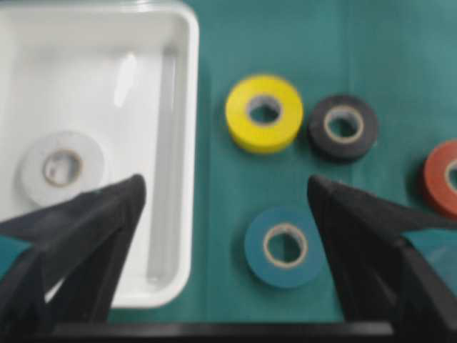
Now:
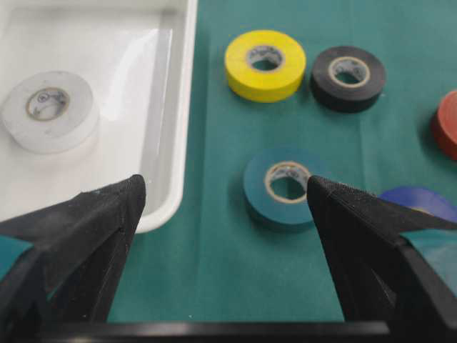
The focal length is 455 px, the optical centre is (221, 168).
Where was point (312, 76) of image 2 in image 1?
[308, 128]
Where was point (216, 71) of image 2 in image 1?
[218, 119]
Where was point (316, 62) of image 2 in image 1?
[313, 113]
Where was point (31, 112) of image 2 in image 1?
[48, 177]
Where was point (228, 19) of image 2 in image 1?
[229, 59]
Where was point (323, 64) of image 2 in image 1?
[319, 116]
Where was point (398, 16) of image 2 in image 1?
[394, 52]
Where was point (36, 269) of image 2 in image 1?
on the gripper
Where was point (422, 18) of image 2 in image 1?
[418, 53]
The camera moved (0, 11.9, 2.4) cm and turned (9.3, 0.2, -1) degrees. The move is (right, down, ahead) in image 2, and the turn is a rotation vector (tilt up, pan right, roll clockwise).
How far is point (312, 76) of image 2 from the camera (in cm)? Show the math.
Match in image 1: (308, 128)
Lens distortion: small
Corrected for the turn = (308, 128) rotated by (-9.3, -0.2, 1) degrees = (306, 204)
Shift in y = 204 - 76 = 128 px
Pixels from centre = 204 - 168 = 36 px
Depth = (focal length · move down - pixels from centre · move ahead) / shift = (455 · 11.9 - 36 · 2.4) / 128 = (5414.5 - 86.4) / 128 = 5328.1 / 128 = 41.6 cm
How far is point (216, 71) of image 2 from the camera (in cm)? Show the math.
Match in image 1: (218, 119)
Lens distortion: small
Corrected for the turn = (218, 119) rotated by (-9.3, -0.2, 1) degrees = (217, 193)
Shift in y = 193 - 71 = 122 px
Pixels from centre = 193 - 168 = 25 px
Depth = (focal length · move down - pixels from centre · move ahead) / shift = (455 · 11.9 - 25 · 2.4) / 122 = (5414.5 - 60) / 122 = 5354.5 / 122 = 43.9 cm
